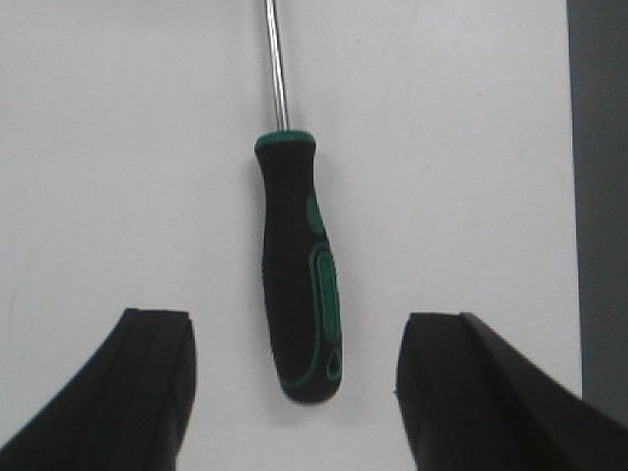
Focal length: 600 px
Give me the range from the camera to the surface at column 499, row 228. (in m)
0.281 m.
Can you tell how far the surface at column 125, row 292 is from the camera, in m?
Its depth is about 0.272 m.
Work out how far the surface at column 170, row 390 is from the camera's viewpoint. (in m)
Its depth is about 0.093 m.
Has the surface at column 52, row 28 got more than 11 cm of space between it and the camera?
yes
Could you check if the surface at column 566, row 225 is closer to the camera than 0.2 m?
no
